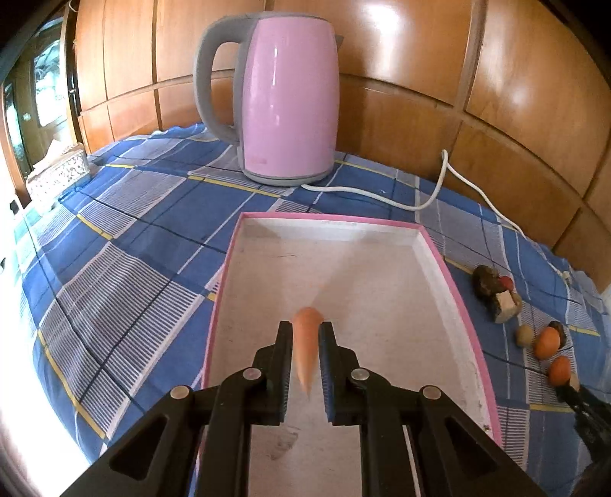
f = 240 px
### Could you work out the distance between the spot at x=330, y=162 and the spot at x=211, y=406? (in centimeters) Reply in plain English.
Measured point to point, the spot at x=330, y=162 and the spot at x=211, y=406 are 32.2 cm apart.

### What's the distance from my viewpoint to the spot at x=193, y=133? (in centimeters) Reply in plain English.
Along the camera's viewing axis, the spot at x=193, y=133 is 47.1 cm out.

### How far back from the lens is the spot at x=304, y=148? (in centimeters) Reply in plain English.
Relative to the camera, the spot at x=304, y=148 sits at a depth of 26.8 cm.

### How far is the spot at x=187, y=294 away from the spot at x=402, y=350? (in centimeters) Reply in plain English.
The spot at x=187, y=294 and the spot at x=402, y=350 sit about 18.0 cm from each other.

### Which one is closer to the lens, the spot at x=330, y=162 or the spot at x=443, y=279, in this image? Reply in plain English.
In the comparison between the spot at x=330, y=162 and the spot at x=443, y=279, the closer to the camera is the spot at x=443, y=279.

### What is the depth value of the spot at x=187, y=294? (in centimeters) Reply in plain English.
The camera is separated from the spot at x=187, y=294 by 18.1 cm.

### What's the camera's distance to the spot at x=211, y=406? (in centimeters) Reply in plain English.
The distance between the lens and the spot at x=211, y=406 is 6.2 cm.

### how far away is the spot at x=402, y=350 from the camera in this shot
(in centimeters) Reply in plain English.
The camera sees the spot at x=402, y=350 at a depth of 15.9 cm.

